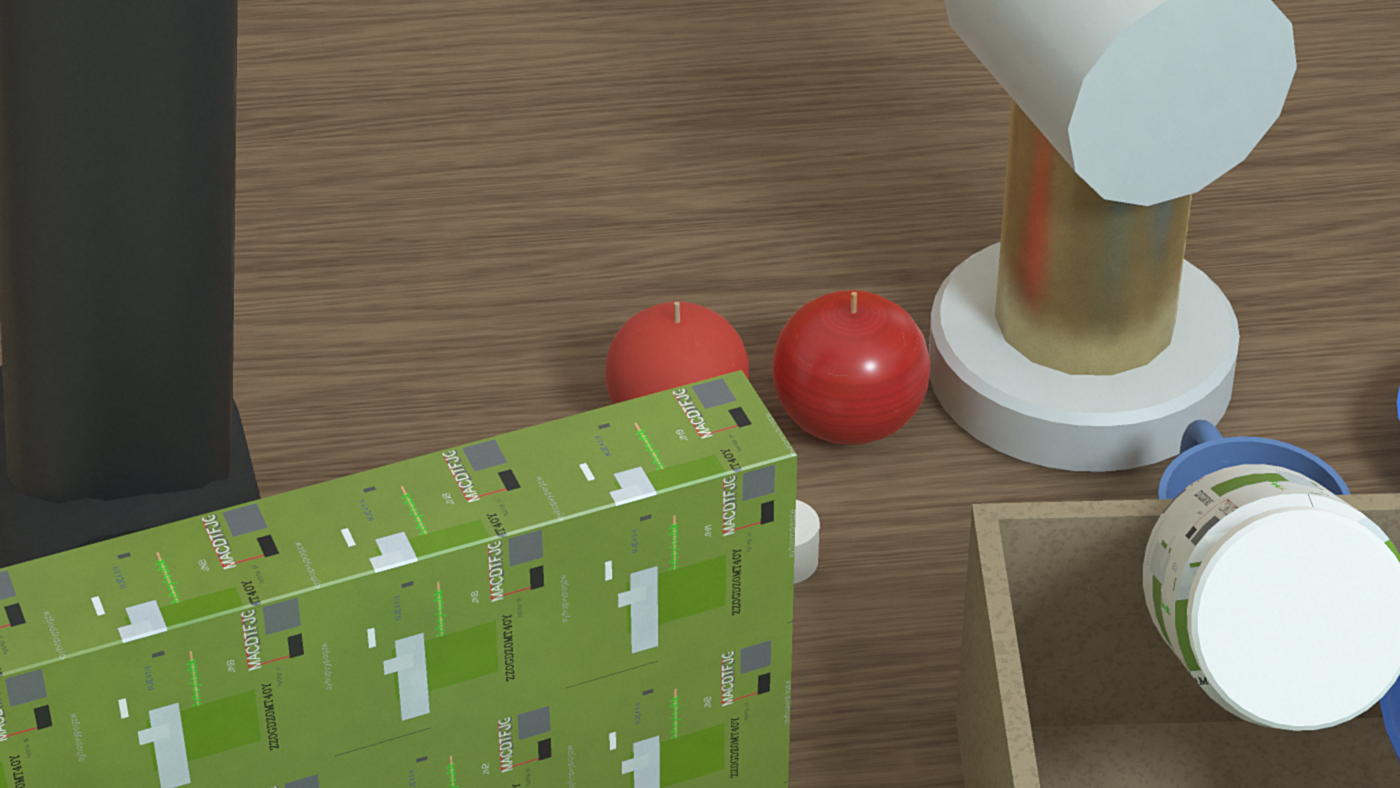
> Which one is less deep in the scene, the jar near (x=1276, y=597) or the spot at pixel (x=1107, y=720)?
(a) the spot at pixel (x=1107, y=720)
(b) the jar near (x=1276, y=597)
b
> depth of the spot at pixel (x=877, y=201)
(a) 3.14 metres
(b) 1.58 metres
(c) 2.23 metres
b
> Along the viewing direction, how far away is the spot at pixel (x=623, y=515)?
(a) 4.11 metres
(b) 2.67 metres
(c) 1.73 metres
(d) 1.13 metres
d
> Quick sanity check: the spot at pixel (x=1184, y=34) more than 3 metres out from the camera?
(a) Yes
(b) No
b
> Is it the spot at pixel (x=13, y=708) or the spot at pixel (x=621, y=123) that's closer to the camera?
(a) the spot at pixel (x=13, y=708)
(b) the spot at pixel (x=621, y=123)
a
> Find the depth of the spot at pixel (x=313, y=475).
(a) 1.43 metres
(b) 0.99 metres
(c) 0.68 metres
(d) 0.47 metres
a
